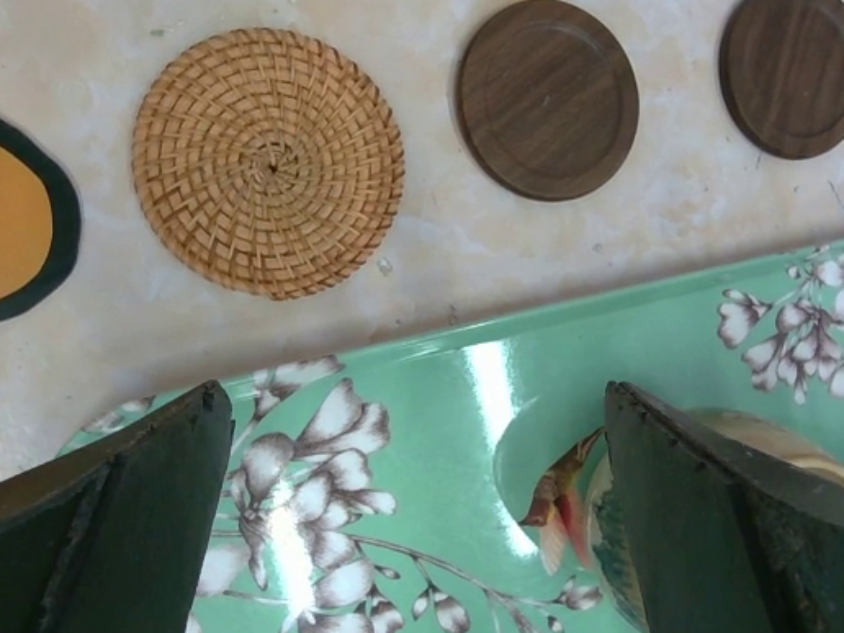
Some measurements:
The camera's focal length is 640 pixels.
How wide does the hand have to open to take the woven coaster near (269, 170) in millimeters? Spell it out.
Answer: one hundred six millimetres
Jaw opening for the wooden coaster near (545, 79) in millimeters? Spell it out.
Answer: eighty-eight millimetres
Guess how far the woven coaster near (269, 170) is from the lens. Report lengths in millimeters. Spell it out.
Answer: two hundred fifty-six millimetres
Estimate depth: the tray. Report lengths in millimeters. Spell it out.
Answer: two hundred seventy-seven millimetres
